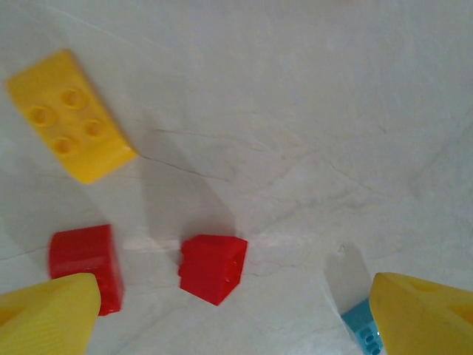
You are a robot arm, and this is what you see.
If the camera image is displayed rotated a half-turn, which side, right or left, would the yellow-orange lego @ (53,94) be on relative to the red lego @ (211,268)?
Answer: Right
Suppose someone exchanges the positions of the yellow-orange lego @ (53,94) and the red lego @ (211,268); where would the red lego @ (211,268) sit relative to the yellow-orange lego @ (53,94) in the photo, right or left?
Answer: Left
